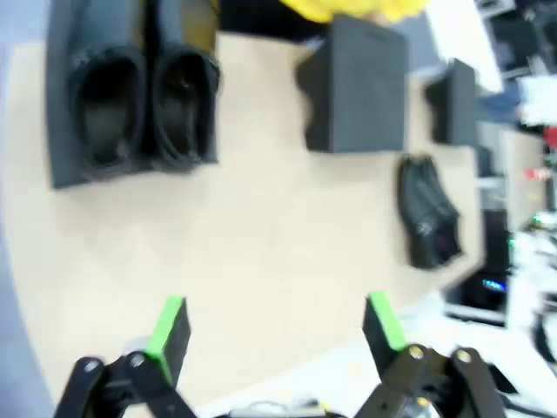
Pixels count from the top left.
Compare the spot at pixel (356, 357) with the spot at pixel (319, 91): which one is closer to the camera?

spot at pixel (319, 91)

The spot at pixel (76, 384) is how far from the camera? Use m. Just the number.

0.074

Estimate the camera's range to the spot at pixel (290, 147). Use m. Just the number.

0.526

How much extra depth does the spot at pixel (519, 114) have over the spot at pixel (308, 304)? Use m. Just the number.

1.101

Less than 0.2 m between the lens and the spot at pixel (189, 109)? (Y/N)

N

